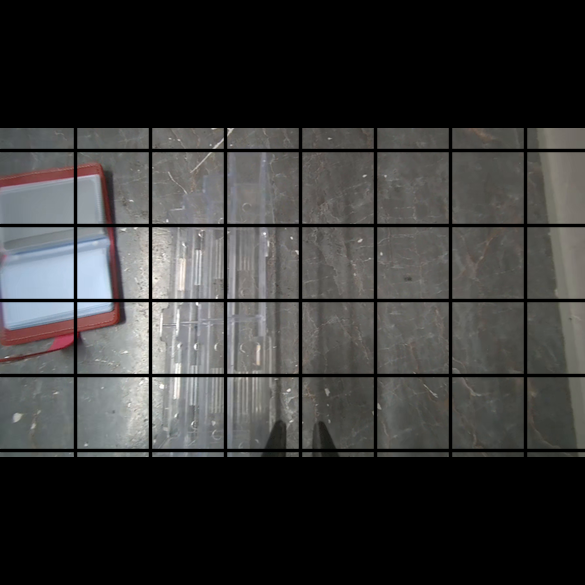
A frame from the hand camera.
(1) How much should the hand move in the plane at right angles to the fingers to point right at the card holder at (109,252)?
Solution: Left: 7.5 in, then up: 1.3 in.
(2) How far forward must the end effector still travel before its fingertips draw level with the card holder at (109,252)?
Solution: 6.4 in.
